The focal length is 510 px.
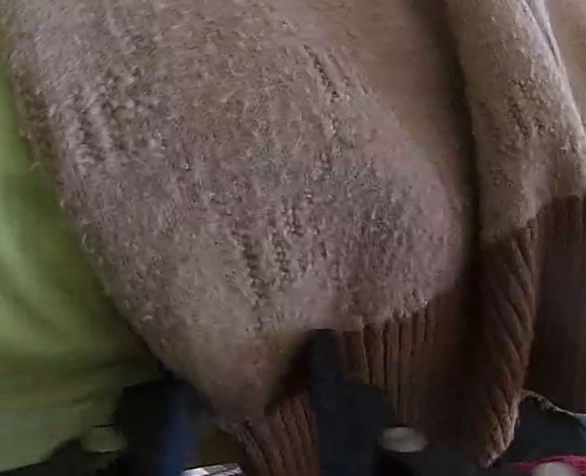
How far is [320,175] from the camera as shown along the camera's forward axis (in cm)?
10.8

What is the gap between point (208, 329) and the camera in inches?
3.88

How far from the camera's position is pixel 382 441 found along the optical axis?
2.99 inches

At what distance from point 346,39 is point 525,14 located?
0.196 feet

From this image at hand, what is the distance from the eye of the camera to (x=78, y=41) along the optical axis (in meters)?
0.10

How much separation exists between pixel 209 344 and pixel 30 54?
0.07m

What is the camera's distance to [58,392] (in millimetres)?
104

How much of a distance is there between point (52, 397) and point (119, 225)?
4.6 centimetres

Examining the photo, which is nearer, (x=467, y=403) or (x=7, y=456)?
(x=7, y=456)

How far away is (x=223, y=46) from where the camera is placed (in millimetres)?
104

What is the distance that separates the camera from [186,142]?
99mm

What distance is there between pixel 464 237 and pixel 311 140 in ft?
0.16

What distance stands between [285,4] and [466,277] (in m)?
0.08

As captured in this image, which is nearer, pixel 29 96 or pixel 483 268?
pixel 29 96

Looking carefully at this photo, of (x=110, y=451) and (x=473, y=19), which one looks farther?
(x=473, y=19)

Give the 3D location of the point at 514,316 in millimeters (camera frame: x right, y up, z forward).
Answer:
(60, -22, 127)

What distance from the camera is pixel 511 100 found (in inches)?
4.93

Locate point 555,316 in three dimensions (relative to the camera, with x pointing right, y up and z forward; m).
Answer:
(0.079, -0.024, 0.137)

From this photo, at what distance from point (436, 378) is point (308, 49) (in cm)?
9.1

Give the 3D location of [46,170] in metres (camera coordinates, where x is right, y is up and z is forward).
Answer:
(-0.049, 0.013, 0.092)

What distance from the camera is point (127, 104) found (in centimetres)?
9.6
